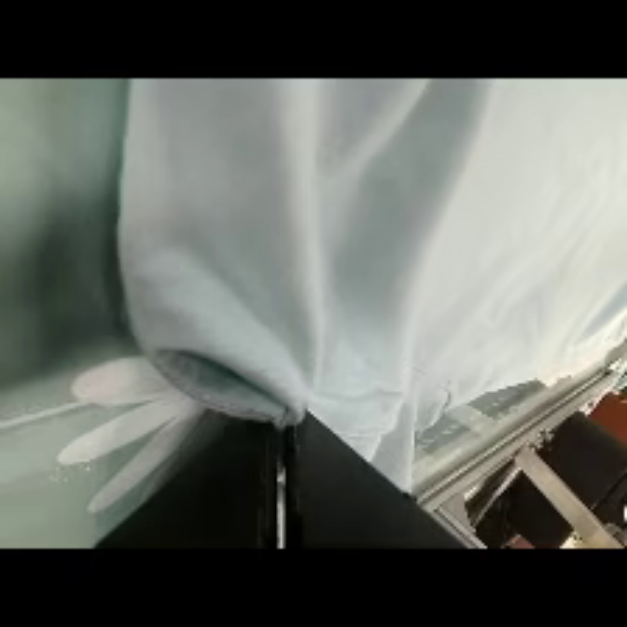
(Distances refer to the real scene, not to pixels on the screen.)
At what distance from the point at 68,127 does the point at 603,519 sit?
0.612 metres

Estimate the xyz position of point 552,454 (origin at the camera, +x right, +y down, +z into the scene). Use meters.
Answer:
(0.249, 0.125, 0.641)

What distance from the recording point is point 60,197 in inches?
4.55

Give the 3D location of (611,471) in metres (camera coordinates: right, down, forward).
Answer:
(0.293, 0.135, 0.615)

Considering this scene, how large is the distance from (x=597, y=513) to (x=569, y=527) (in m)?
0.030

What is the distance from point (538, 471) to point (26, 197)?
58.9 centimetres

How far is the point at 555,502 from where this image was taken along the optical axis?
0.597 metres

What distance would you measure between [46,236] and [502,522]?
655mm

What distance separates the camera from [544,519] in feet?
2.042

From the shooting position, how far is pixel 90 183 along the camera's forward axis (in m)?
0.118

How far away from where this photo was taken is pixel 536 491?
0.622m

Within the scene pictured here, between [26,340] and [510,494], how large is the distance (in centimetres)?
60.9

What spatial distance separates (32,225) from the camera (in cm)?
11.5

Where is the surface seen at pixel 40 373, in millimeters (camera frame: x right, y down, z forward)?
(-51, 10, 137)

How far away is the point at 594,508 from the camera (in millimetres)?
600

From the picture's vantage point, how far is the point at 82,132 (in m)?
0.111

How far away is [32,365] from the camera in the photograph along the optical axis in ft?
0.438
